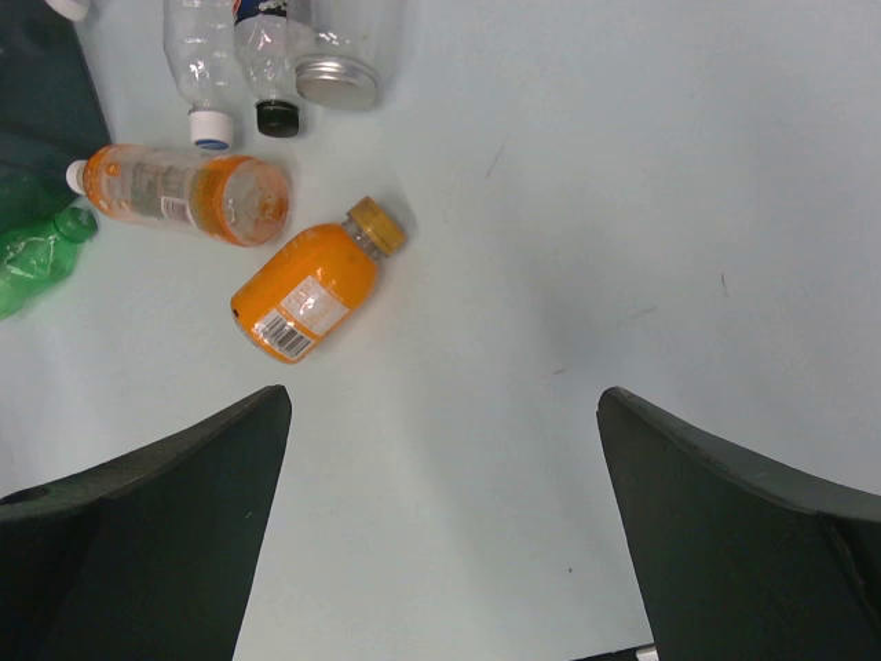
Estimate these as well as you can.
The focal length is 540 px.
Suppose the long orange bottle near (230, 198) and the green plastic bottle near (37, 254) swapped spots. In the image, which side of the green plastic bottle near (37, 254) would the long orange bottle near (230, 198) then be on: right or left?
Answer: left
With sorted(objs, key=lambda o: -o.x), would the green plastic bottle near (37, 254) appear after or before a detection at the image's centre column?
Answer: after
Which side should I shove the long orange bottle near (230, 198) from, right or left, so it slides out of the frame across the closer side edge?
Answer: right
